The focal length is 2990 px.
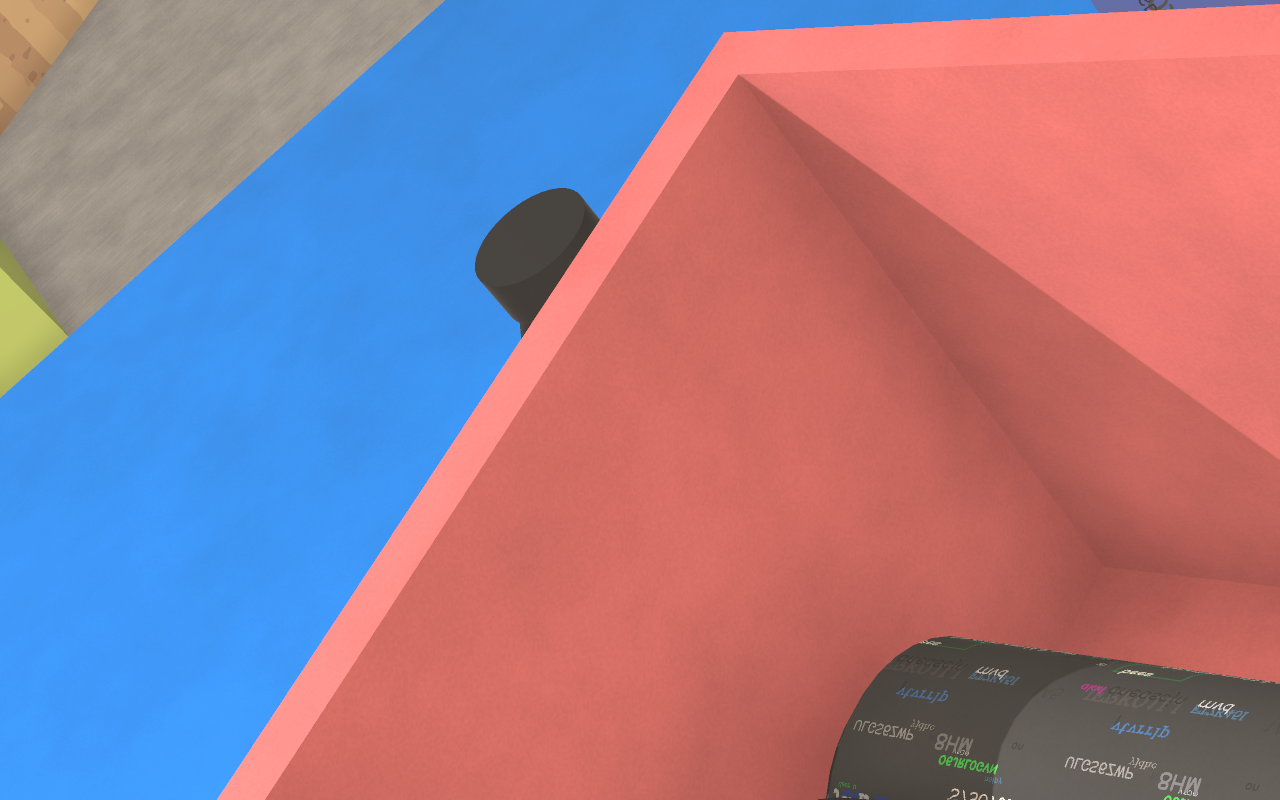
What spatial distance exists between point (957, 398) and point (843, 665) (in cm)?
6.7

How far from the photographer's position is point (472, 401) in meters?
0.910

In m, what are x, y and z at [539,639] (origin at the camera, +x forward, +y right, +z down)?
(0.584, -0.020, 0.047)

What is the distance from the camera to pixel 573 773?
0.592 metres

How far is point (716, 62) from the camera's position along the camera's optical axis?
0.621 meters

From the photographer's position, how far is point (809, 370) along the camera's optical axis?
24.91 inches

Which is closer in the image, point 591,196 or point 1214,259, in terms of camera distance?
point 1214,259

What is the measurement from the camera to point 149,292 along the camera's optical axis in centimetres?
107.4

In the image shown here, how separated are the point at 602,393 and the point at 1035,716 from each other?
0.348 ft

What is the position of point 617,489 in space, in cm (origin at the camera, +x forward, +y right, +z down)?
(59.6, -0.4, 1.8)

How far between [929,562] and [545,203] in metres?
0.120

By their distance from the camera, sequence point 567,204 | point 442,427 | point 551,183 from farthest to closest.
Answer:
point 551,183, point 442,427, point 567,204

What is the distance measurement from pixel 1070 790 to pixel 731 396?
108mm

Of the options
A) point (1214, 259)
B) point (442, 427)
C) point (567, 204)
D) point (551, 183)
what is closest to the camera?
point (1214, 259)

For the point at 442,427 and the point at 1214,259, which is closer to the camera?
the point at 1214,259

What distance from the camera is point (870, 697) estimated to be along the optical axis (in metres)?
0.618

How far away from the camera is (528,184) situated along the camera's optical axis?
976mm

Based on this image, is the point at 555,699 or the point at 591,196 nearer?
the point at 555,699

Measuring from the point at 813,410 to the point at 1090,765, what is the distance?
10.4 centimetres

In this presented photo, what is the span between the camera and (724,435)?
2.021 feet

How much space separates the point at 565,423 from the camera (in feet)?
1.920

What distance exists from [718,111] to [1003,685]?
0.130m

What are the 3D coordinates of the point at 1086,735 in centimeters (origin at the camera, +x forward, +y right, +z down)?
(57.7, 8.6, 6.5)
